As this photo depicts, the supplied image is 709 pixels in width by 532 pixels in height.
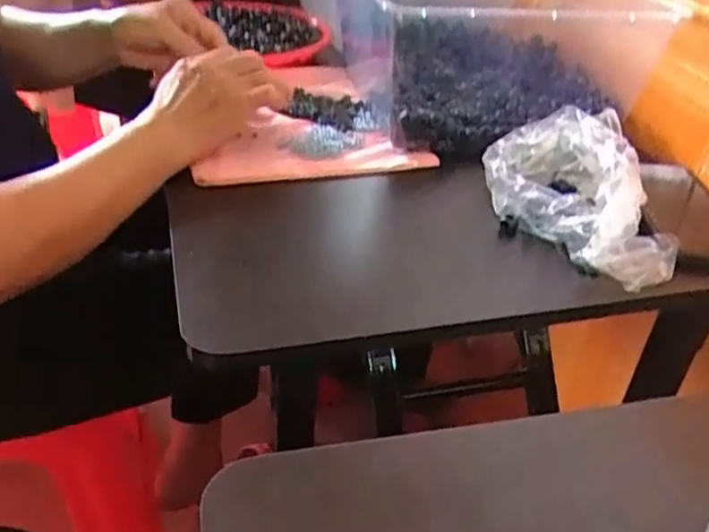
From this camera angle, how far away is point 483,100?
776 millimetres

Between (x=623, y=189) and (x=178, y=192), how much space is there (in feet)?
1.229

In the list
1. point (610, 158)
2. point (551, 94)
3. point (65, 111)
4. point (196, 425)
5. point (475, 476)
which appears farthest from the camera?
point (65, 111)

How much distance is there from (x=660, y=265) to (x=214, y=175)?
39.5cm

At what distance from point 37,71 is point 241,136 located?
0.347 m

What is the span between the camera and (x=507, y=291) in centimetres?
61.8

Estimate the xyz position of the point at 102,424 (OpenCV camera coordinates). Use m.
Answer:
(-0.379, 0.239, 1.024)

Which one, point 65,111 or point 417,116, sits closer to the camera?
point 417,116

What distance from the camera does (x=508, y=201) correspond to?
0.596 metres

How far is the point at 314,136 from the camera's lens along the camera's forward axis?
2.326 feet

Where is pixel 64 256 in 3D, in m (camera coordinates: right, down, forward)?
(-0.229, -0.007, 0.538)

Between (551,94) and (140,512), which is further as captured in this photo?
(140,512)

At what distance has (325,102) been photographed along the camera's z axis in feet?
2.562

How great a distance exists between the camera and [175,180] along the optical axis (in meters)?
0.605

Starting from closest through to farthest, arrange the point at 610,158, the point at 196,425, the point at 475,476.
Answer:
the point at 475,476, the point at 610,158, the point at 196,425

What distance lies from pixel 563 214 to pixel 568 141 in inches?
4.24

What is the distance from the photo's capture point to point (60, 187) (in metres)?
0.523

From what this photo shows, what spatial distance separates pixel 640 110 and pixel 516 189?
0.855 ft

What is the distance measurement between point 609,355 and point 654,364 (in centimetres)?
27.5

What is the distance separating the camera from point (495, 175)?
605mm

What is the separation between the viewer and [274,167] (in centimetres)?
64.7

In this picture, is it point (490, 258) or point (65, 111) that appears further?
point (65, 111)

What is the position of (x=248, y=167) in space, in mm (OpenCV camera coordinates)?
(-99, -92, 636)
